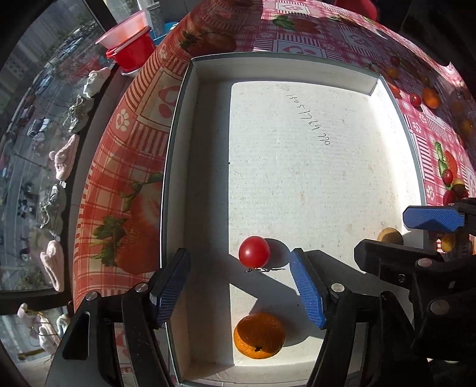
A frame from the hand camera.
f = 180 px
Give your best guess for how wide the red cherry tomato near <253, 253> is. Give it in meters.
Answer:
Around 0.02 m, I'd say.
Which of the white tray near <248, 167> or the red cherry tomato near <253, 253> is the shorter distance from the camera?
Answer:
I'd say the red cherry tomato.
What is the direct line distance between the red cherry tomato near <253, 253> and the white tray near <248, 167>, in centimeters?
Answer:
It's about 7 cm.
